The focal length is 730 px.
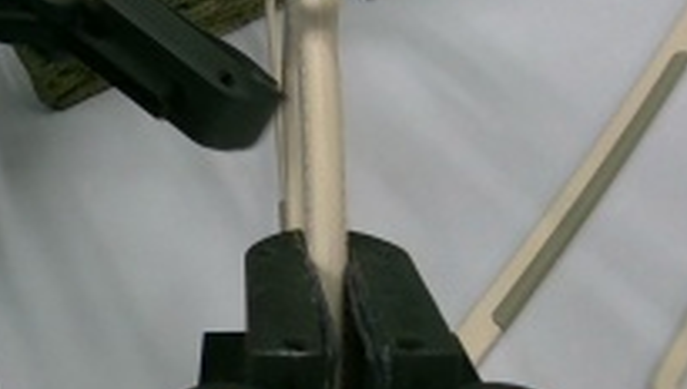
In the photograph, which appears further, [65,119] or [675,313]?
[65,119]

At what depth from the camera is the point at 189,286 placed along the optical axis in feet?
0.88

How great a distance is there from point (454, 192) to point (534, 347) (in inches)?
2.78

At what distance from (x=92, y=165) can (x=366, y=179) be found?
0.413ft

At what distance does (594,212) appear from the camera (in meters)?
0.27

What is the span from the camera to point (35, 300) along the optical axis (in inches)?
10.71

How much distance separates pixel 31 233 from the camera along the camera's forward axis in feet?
0.98

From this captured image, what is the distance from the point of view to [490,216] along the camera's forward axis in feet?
0.89

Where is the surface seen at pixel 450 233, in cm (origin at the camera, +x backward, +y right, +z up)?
(-26.8, 3.8, -1.4)

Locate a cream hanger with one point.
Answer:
(316,112)

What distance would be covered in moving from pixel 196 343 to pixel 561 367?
0.392 feet

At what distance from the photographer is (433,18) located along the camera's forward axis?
35.6 centimetres

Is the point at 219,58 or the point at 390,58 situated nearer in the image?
the point at 219,58

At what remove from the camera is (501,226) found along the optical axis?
26.8cm

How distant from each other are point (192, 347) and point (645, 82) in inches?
8.00

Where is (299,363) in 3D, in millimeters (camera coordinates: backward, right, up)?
(-78, -5, -18)

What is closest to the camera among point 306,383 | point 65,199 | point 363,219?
point 306,383

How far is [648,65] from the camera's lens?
12.22 inches
